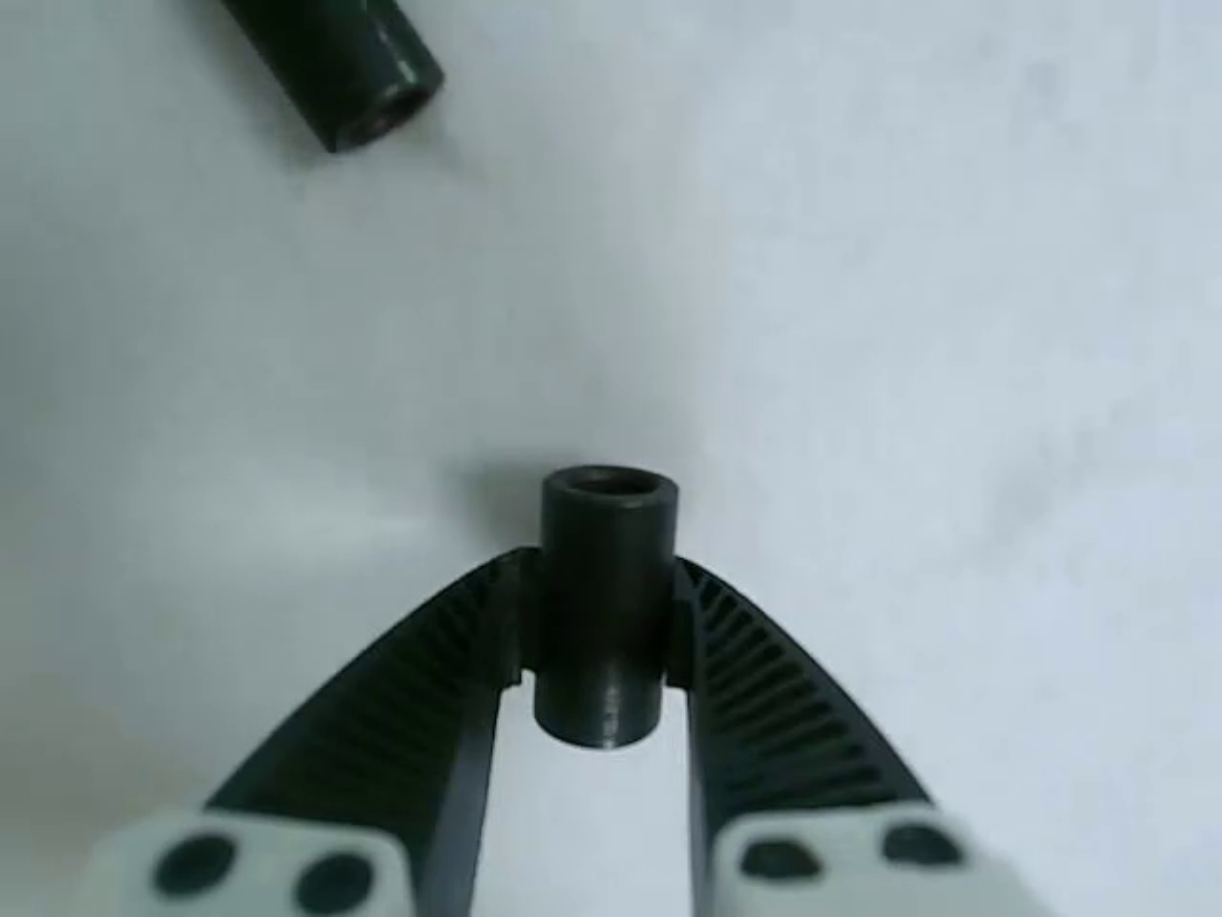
Input: So how far away from us is the black sleeve in this picture? Reply in plain English.
Output: The black sleeve lies at roughly 114mm from the camera.
Input: I'd like to know the width of the black sleeve. Reply in plain English.
Output: The black sleeve measures 22mm across.
Input: Measure the black sleeve for me, longest side. Reply in plain English.
Output: Measured along its longest side, the black sleeve is about 41mm.
